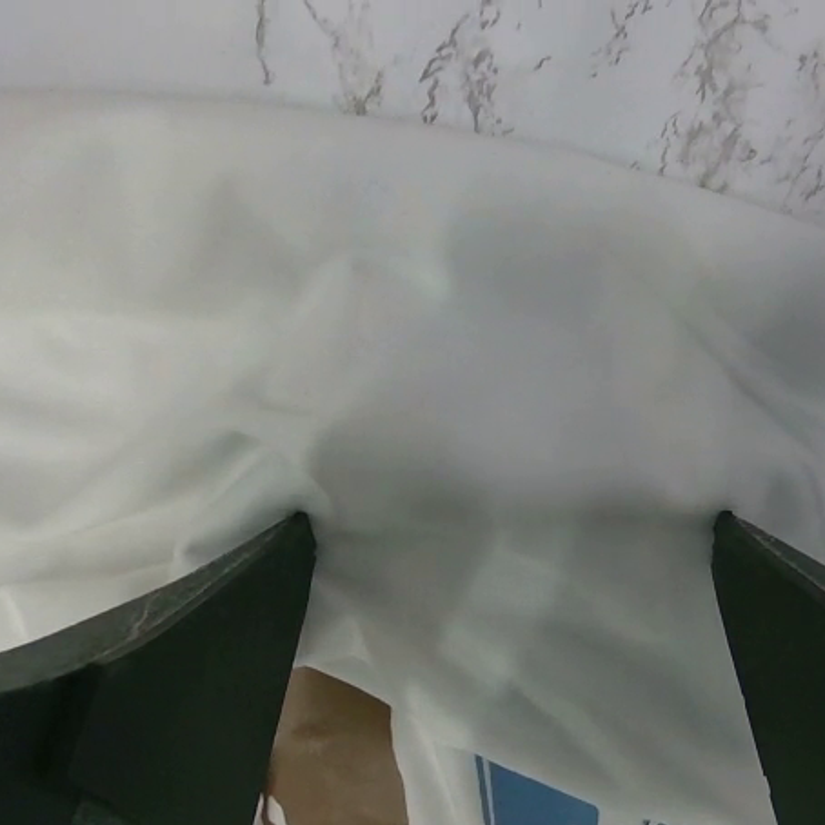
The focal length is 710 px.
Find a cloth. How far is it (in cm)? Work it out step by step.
Pixel: (509, 358)
Opposite edges: (430, 733), (583, 159)
Apparent size = √((583 − 430)² + (733 − 159)²) = 594 px
Physical size ≈ 12.6 cm
Distance from the camera = focal length × physical size ÷ apparent size = 710 × 12.6 ÷ 594 = 15.1 cm
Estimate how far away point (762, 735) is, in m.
0.12
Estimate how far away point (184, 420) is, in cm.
15.0
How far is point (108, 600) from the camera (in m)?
0.15
